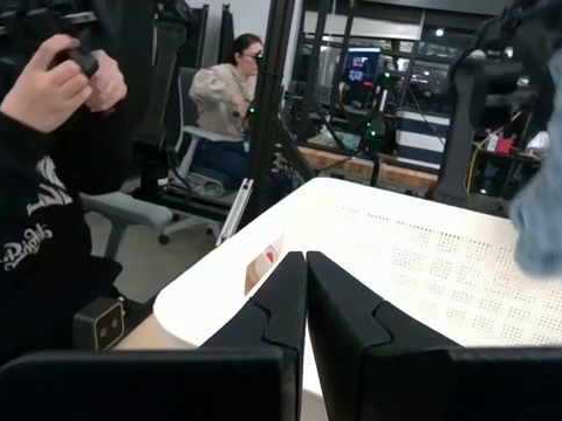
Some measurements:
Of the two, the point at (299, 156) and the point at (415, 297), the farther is the point at (299, 156).
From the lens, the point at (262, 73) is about 69 centimeters away.
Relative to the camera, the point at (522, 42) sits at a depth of 42 centimeters.
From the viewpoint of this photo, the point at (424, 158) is 168 centimeters away.
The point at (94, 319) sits 39 centimeters from the camera.
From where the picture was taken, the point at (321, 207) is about 42 centimeters away.
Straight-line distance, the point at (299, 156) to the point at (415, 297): 40 centimeters.
